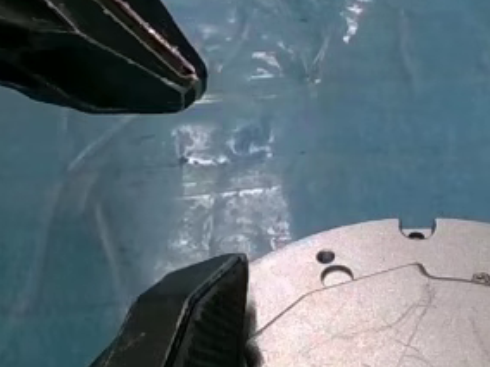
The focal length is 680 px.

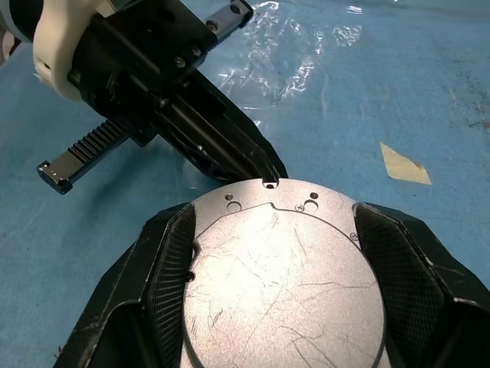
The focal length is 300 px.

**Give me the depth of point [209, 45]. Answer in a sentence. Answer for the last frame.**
I'd say 12.5 cm.

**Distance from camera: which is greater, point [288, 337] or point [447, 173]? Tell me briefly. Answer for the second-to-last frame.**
Point [447, 173], by depth.

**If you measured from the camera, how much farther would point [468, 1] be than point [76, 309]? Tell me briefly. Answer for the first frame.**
9.5 cm behind.

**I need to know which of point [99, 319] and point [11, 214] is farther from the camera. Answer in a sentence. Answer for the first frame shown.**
Point [11, 214] is further away.

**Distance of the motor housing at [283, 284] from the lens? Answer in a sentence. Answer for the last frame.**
That's 8.2 cm.

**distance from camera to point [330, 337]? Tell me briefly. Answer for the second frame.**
Roughly 7.2 cm from the viewpoint.

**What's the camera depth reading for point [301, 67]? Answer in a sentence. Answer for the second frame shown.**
It's roughly 23.5 cm from the lens.

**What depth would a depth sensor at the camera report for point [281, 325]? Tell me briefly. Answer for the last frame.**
Roughly 7.5 cm.

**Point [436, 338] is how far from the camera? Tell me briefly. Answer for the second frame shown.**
Approximately 6.2 cm.

